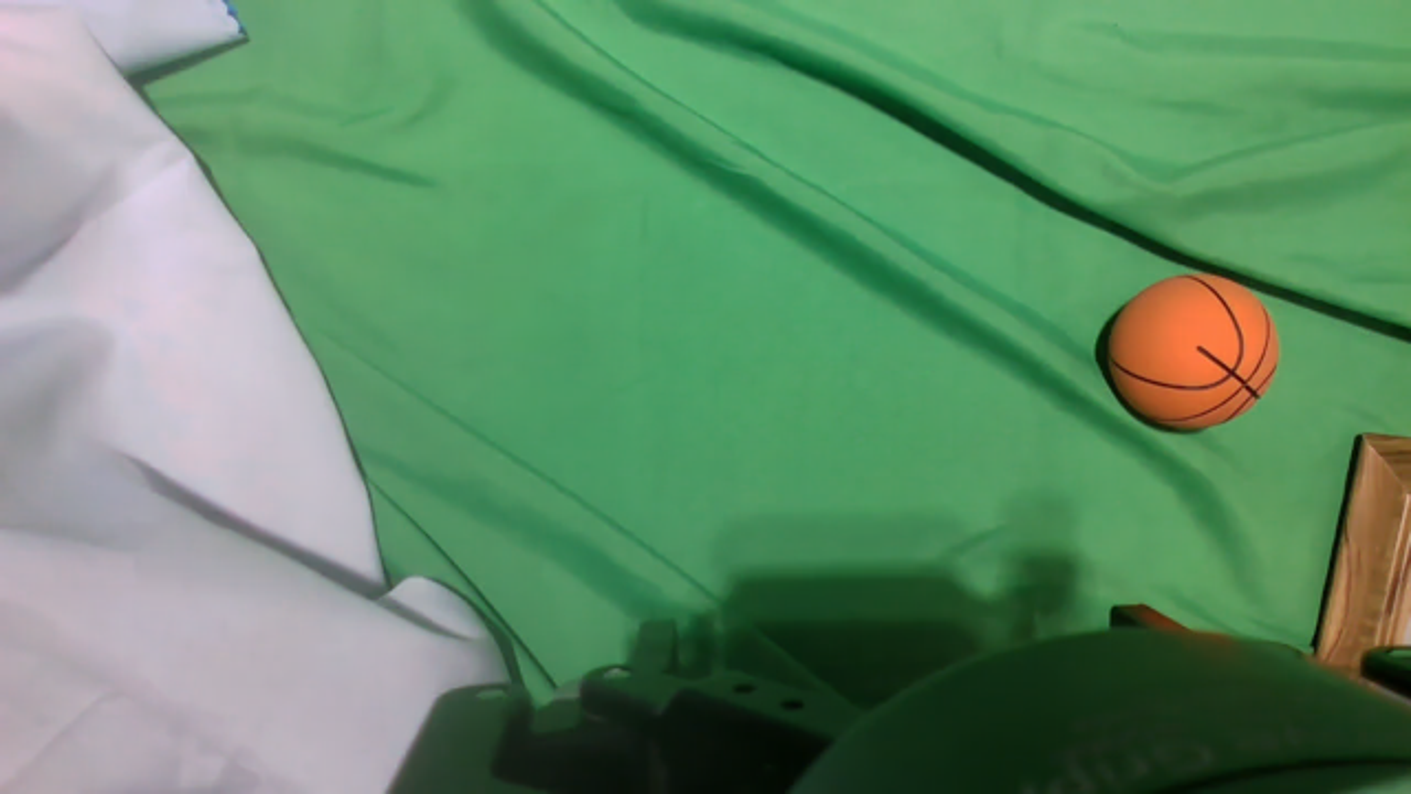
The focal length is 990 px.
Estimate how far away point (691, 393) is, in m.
0.423
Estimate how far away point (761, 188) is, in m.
0.420
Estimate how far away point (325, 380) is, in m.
0.424
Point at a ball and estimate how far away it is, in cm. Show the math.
Pixel: (1193, 345)
Edge pixels: (1168, 279), (1216, 421)
Size in pixels = sqrt((1216 - 1168)**2 + (421 - 279)**2) = 150 px
True size ~ 5.7 cm
Depth = focal length * true size / size in pixels = 990 * 5.7 / 150 = 37.6 cm
